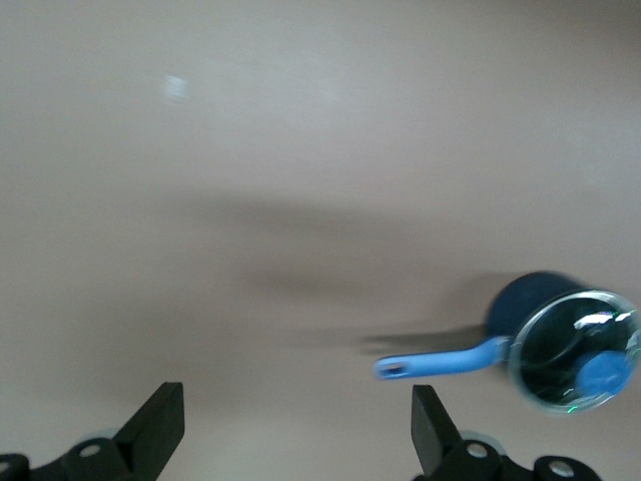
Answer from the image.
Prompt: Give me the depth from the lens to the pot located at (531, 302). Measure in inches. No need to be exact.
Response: 19 inches

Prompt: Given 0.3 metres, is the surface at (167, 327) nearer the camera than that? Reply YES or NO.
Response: NO

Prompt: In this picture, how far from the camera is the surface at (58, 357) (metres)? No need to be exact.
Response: 0.51 metres

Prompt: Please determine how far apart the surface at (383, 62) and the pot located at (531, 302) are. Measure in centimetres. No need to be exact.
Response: 35 centimetres

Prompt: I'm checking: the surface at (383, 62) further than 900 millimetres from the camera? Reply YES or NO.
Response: NO

